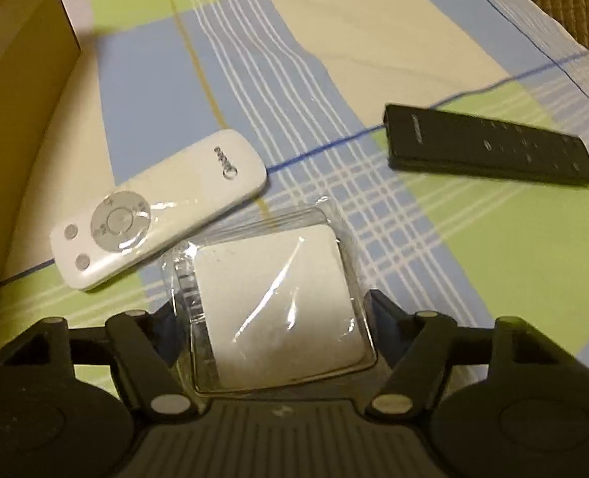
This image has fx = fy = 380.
depth of the surface at (531, 154)
a. 0.11 m
b. 0.19 m
Answer: b
When you look at this photo, can you tell me which of the two, the surface at (168, 296) or the surface at (145, 156), is positioned farther away from the camera that took it?
a. the surface at (168, 296)
b. the surface at (145, 156)
Answer: b
Distance of the surface at (418, 287) from the lens?
a. 0.03 m
b. 0.05 m
c. 0.09 m
d. 0.17 m
Answer: d
What's the distance from my viewpoint to the surface at (381, 26)?
a. 0.16 m
b. 0.25 m
c. 0.40 m
d. 0.64 m
Answer: b
